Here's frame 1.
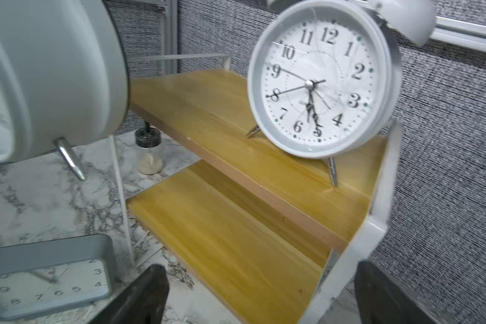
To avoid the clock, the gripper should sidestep right.
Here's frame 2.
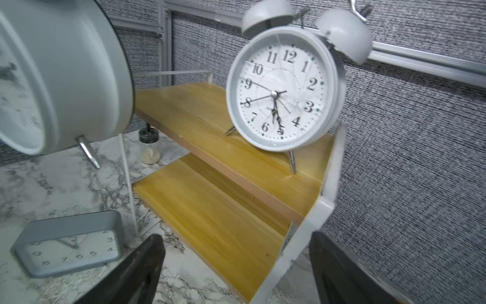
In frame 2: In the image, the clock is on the left.
